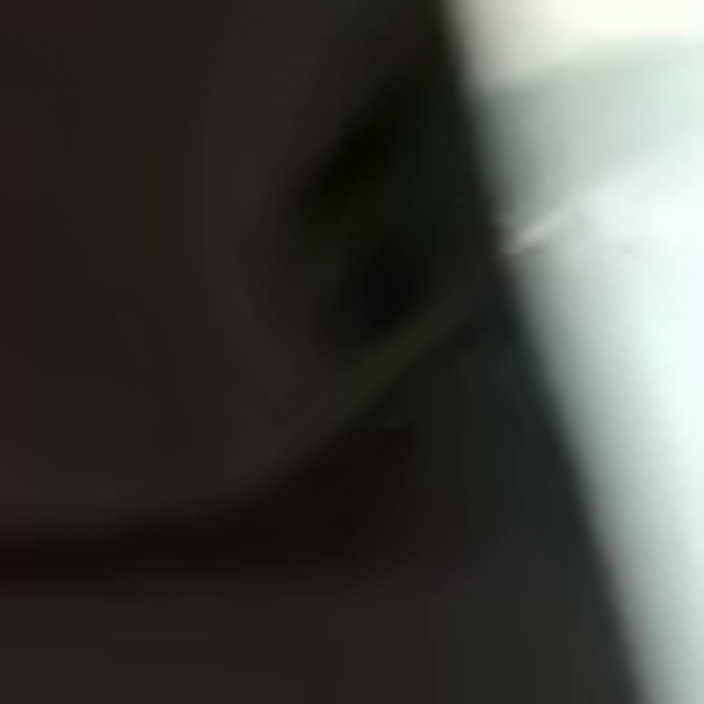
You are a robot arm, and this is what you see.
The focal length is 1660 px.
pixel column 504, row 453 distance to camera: 0.244 m
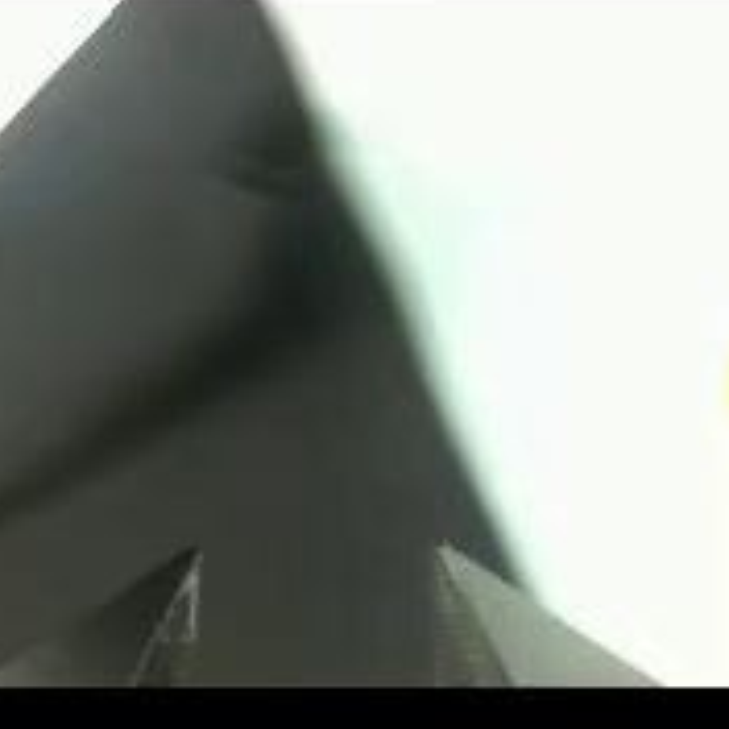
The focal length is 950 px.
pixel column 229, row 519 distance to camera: 0.356 m
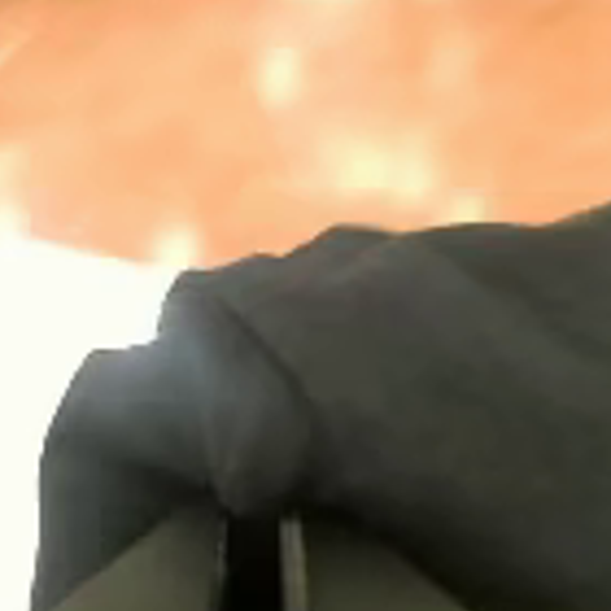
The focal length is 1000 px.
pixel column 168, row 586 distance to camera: 0.147 m
